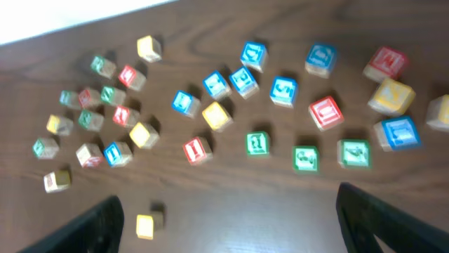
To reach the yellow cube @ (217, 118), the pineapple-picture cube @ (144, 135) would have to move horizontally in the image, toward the right.
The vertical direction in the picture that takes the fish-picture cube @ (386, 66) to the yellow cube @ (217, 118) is down.
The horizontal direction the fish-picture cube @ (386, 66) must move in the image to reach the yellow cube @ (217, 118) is left.
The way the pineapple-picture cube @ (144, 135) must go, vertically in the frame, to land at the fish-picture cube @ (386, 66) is up.
